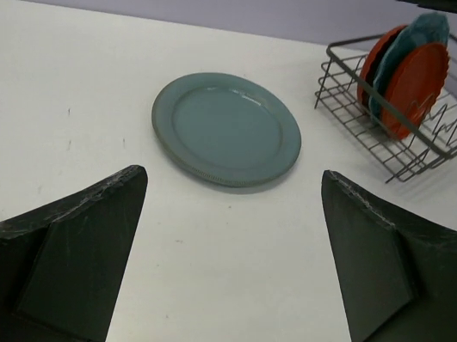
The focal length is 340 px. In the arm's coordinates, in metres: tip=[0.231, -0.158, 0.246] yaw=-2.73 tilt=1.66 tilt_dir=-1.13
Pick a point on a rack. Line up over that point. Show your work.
Rack: at (416, 131)
Where the gripper would land: (161, 328)
Gap right in the image ≈ 0.281 m
Gap up in the image ≈ 0.233 m
Image right, in the arm's axes = (cos(yaw), sin(yaw)) = (cos(-2.73), sin(-2.73)) = (-0.916, -0.400)
Image up, in the arm's axes = (-sin(yaw), cos(yaw)) = (0.400, -0.916)
Move = gap right × image right + gap up × image up = 0.281 × (-0.916, -0.400) + 0.233 × (0.400, -0.916) = (-0.164, -0.326) m
Target = tip + move = (0.231, -0.158) + (-0.164, -0.326) = (0.067, -0.484) m
Distance to move = √((-0.164)² + (-0.326)²) = 0.365 m
Already lined up (within 0.02 m)? 0.365 ≥ 0.02, so no
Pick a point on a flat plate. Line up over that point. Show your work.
Flat plate: at (232, 179)
Where the gripper would land: (161, 328)
Gap right in the image ≈ 0.057 m
Gap up in the image ≈ 0.174 m
Image right, in the arm's axes = (cos(yaw), sin(yaw)) = (cos(-2.73), sin(-2.73)) = (-0.916, -0.400)
Image up, in the arm's axes = (-sin(yaw), cos(yaw)) = (0.400, -0.916)
Move = gap right × image right + gap up × image up = 0.057 × (-0.916, -0.400) + 0.174 × (0.400, -0.916) = (0.017, -0.182) m
Target = tip + move = (0.231, -0.158) + (0.017, -0.182) = (0.248, -0.340) m
Distance to move = √(0.017² + (-0.182)²) = 0.183 m
Already lined up (within 0.02 m)? 0.183 ≥ 0.02, so no
